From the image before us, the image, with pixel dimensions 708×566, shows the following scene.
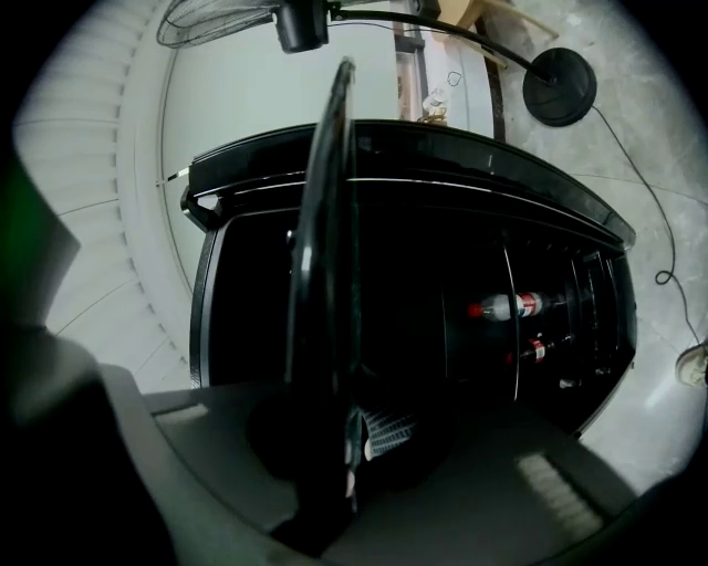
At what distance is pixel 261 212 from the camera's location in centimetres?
15.7

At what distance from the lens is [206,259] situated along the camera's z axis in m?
0.143

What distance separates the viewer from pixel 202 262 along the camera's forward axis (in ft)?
0.465

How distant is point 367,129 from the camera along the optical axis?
4.33 inches

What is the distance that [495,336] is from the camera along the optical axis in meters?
0.348

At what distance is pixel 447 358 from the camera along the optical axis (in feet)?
1.134

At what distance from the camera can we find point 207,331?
12.3cm

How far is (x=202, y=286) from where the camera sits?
5.30 inches

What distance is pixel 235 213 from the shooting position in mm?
156
